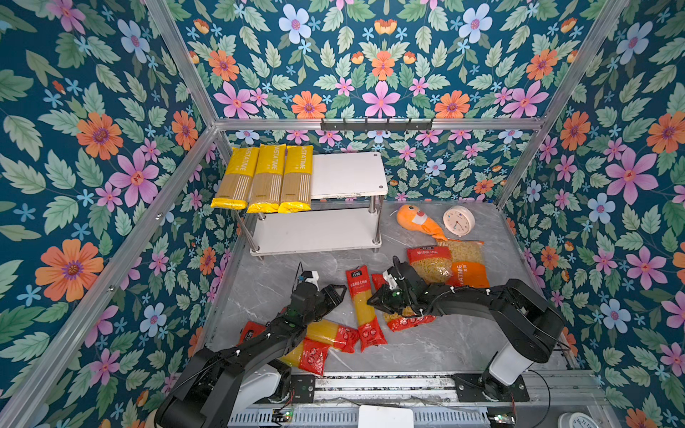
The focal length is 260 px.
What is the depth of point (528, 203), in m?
1.077
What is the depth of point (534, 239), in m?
1.040
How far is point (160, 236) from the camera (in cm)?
74.1
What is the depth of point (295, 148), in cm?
88.0
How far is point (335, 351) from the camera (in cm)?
81.9
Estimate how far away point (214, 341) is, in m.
0.870
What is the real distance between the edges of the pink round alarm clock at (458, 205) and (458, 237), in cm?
14.0
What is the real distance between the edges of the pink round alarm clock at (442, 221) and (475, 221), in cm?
13.1
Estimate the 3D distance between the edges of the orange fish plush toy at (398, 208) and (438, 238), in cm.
19.9
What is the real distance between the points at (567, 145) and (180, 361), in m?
1.426
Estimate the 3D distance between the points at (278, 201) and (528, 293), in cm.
63.4
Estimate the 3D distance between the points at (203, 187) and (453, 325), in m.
0.994
